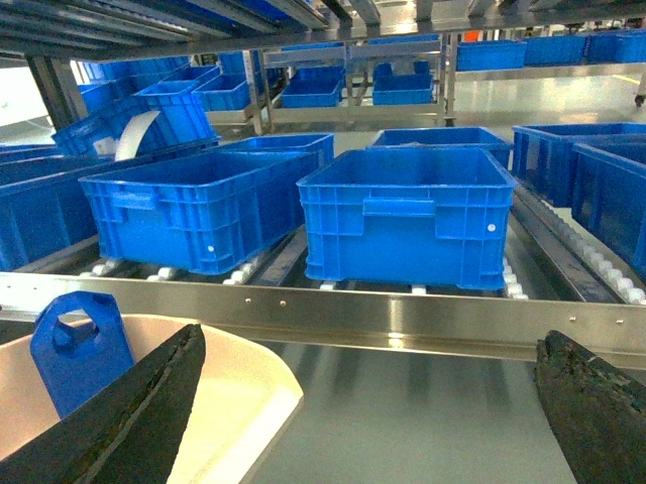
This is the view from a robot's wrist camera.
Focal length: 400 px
Query: I want to know the distance between the gripper fingertips and the beige tray located at (x=247, y=388). Round it.
Result: 8 in.
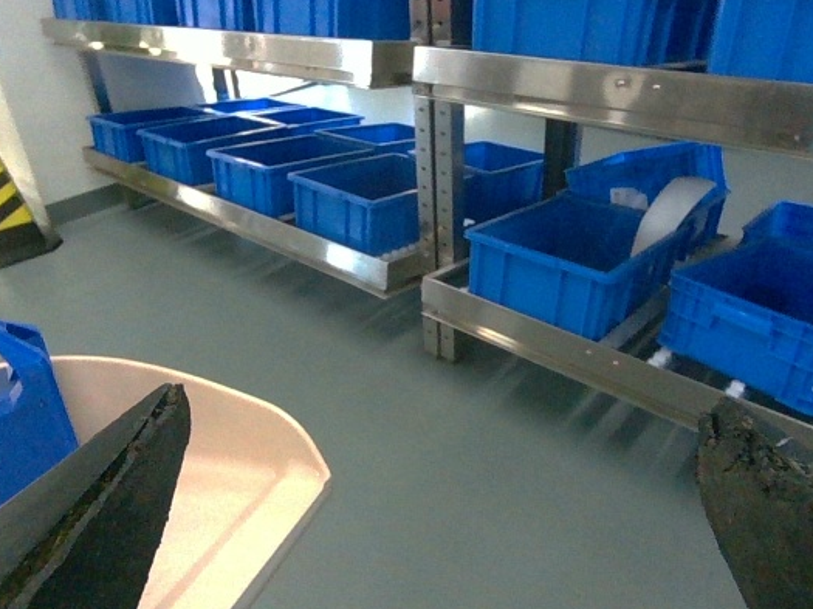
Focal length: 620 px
Query: I want to know the distance between the gripper fingertips and the tray located at (x=203, y=476). Round it.
Result: 8 in.
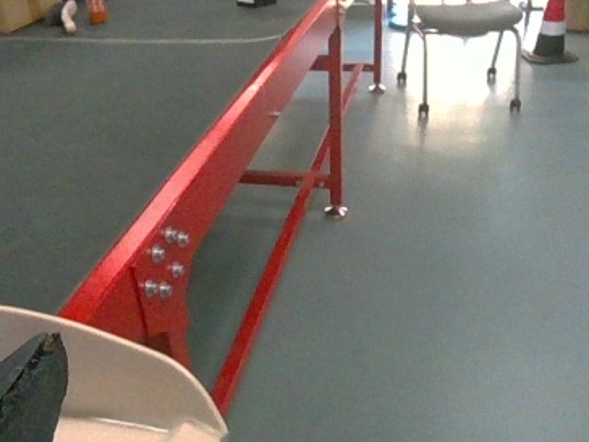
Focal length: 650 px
Query: I want to know the distance between the gripper fingertips and the tray located at (x=131, y=436). Round it.
Result: 8 in.
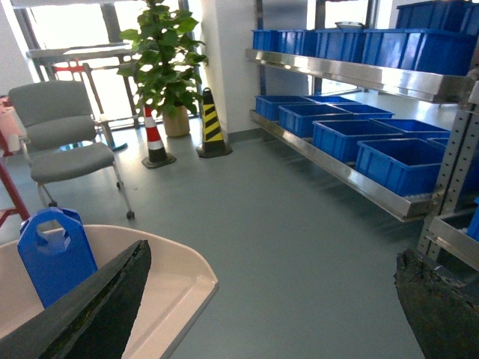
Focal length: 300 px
Query: I want to know the distance between the gripper fingertips and the tray located at (x=176, y=287). Round it.
Result: 8 in.
